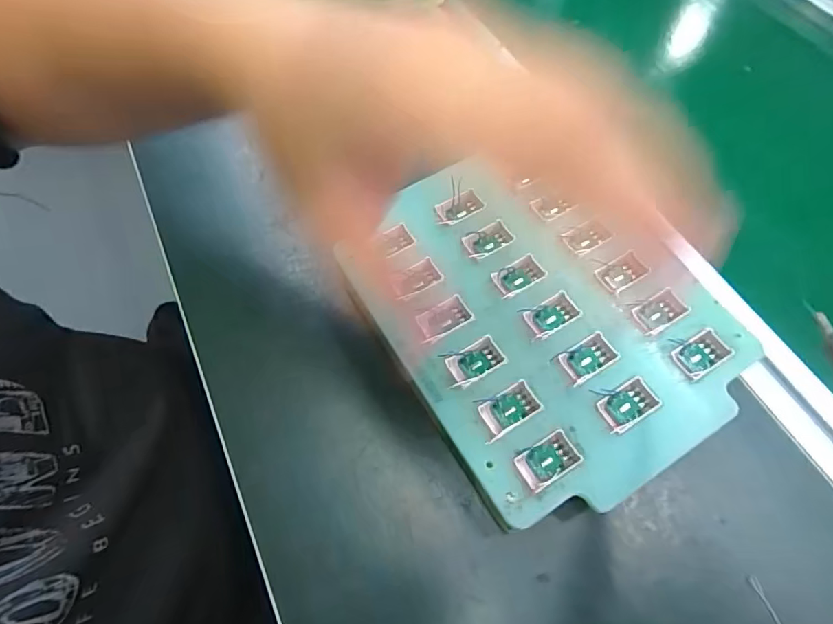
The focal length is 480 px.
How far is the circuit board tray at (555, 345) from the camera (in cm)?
28.7
